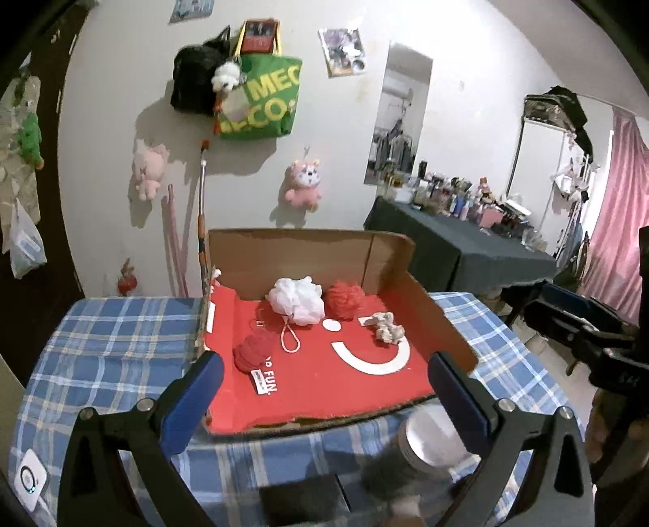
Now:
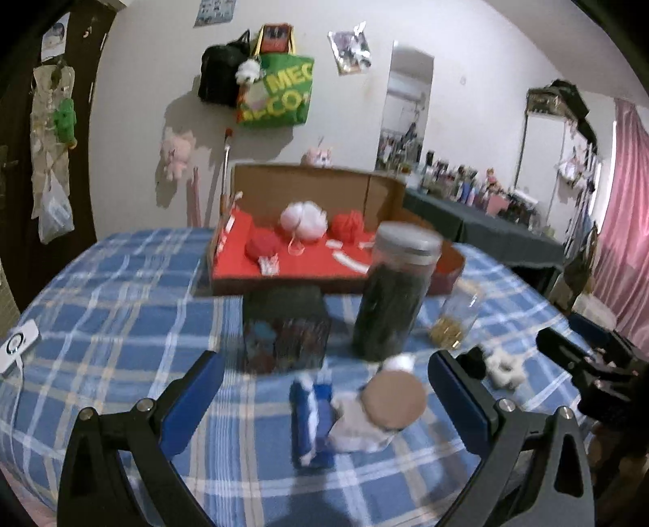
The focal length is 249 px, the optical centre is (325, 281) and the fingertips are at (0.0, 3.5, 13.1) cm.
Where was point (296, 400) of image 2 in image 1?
out of view
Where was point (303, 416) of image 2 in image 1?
out of view
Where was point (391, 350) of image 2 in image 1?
[400, 495]
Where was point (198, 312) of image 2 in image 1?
[203, 463]
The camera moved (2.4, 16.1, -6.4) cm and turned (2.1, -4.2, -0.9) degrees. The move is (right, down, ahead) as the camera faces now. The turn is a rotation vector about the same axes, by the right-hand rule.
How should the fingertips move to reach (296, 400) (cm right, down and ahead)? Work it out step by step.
In image 1: out of view, so can't triangulate
Depth by eye ≈ 18.4 cm
Right of the camera ≈ -2.3 cm
Down from the camera ≈ 9.6 cm
From the fingertips = (right, down, depth) − fingertips = (-2.3, 9.6, 18.4) − (0.0, 3.5, 13.1) = (-2.3, 6.1, 5.3) cm
Between the fingers? no
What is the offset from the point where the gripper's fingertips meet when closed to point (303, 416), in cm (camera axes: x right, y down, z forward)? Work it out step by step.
In image 1: out of view, so can't triangulate
Depth by eye ≈ 16.5 cm
Right of the camera ≈ -1.6 cm
Down from the camera ≈ 10.0 cm
From the fingertips = (right, down, depth) − fingertips = (-1.6, 10.0, 16.5) − (0.0, 3.5, 13.1) = (-1.6, 6.5, 3.4) cm
Between the fingers? no
